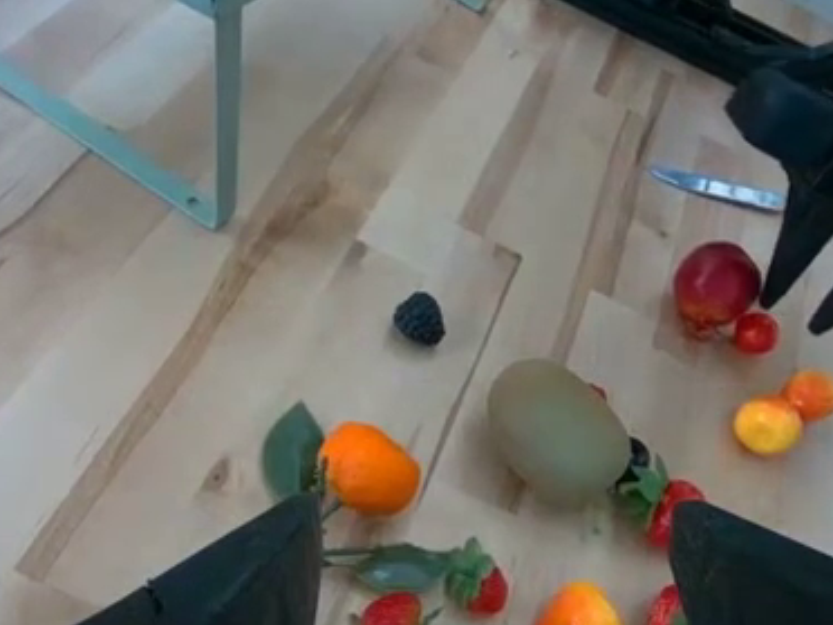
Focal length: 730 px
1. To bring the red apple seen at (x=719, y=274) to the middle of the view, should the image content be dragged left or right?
left
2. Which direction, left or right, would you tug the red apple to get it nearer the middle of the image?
left
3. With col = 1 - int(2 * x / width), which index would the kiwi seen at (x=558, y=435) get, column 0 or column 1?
column 0
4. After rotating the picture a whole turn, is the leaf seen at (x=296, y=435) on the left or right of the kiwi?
left
